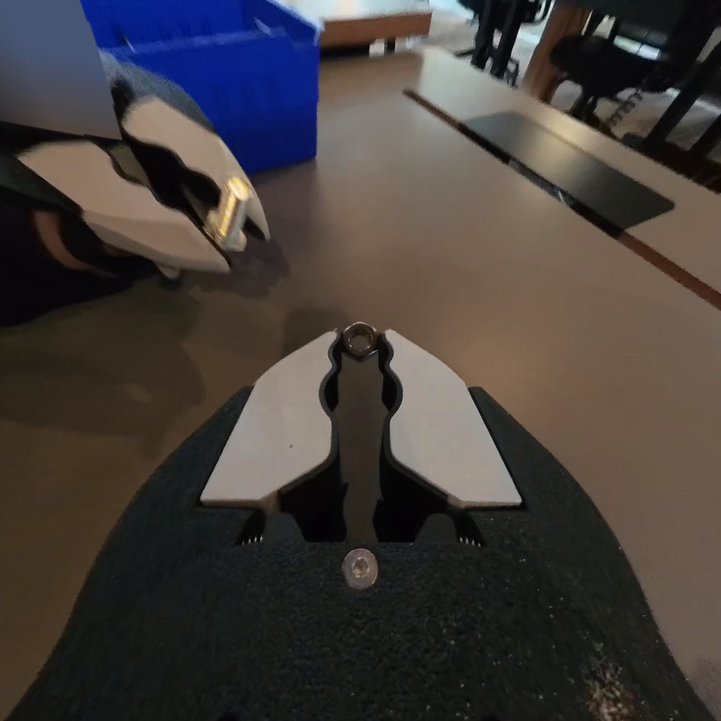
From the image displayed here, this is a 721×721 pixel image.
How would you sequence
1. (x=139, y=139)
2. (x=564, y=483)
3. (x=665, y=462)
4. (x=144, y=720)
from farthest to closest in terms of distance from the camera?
(x=665, y=462), (x=139, y=139), (x=564, y=483), (x=144, y=720)

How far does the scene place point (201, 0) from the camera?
338 mm

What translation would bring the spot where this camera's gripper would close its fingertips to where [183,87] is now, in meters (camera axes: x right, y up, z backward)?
(-0.137, 0.201, -0.092)

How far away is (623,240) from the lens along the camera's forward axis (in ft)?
0.95

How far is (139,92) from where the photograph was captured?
0.489ft

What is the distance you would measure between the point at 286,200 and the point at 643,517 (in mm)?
357

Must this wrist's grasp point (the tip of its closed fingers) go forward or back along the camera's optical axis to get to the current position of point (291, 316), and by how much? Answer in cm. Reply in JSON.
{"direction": "forward", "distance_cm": 8.2}

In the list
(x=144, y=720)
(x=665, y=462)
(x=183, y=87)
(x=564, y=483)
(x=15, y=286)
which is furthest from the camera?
(x=183, y=87)

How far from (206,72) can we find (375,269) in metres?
0.20

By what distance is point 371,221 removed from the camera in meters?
0.29

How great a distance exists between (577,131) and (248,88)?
16.60 inches

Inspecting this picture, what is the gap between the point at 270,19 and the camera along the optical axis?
0.31m

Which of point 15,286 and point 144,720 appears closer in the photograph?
point 144,720

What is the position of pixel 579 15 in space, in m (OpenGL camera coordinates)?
(1.334, 2.094, -1.839)

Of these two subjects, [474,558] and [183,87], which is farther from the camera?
[183,87]

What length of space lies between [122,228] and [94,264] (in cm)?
6.3

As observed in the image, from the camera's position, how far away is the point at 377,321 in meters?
0.23

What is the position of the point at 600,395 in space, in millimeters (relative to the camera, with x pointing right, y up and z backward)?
(158, -23, -199)

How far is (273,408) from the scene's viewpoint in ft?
0.28

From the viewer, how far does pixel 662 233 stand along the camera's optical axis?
0.972 feet

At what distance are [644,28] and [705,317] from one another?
5.230 ft

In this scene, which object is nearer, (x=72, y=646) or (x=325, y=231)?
(x=72, y=646)

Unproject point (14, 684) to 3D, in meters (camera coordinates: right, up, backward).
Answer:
(-0.137, -0.129, -0.120)

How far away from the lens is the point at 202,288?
0.23 m

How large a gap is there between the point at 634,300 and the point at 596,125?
2229 mm

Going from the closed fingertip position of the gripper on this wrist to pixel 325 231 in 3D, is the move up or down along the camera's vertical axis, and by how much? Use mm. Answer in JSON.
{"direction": "up", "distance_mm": 107}

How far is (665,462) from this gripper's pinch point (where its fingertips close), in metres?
0.20
